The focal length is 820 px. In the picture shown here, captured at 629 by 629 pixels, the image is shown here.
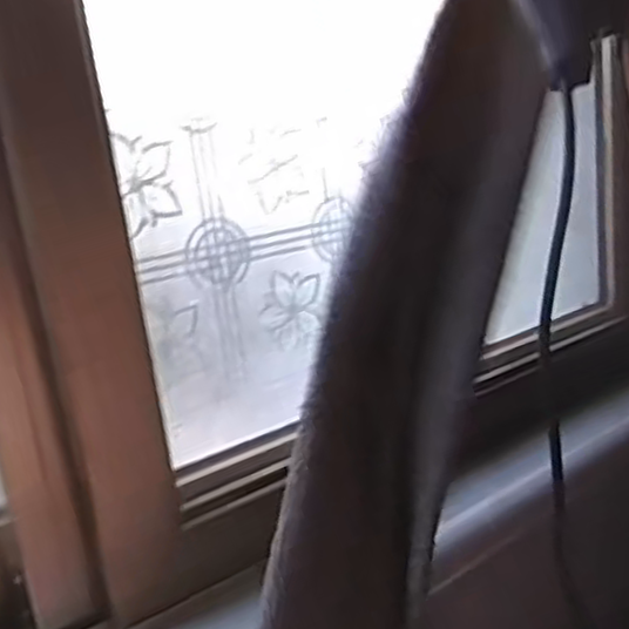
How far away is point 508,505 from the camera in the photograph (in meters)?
0.44

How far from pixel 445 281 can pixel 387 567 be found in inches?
5.25

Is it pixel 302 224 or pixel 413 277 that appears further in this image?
pixel 302 224

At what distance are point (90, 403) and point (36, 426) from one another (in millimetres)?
23

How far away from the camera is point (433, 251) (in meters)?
0.39

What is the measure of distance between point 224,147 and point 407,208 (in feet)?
0.30

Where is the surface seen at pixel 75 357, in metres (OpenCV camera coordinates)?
(-0.096, 0.018, 0.344)

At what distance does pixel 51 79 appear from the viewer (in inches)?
12.81

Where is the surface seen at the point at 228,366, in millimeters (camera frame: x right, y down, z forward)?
(-42, 27, 417)

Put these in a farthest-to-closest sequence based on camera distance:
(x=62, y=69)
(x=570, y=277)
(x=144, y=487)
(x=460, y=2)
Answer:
1. (x=570, y=277)
2. (x=460, y=2)
3. (x=144, y=487)
4. (x=62, y=69)

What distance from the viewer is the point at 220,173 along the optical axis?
1.317 feet

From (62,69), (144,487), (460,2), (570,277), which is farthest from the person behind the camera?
(570,277)

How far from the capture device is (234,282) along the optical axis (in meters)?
0.41

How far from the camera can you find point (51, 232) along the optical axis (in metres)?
0.33

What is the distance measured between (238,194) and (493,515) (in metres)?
0.22

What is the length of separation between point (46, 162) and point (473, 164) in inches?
7.49

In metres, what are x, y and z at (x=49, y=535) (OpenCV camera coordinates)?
(-0.111, 0.094, 0.358)

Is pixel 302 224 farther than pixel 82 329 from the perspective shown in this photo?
Yes

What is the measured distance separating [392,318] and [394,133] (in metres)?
0.10

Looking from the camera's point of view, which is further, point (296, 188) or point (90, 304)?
point (296, 188)

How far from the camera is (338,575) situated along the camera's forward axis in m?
0.35

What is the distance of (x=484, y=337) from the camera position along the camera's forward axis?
14.60 inches

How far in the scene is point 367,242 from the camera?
0.39m
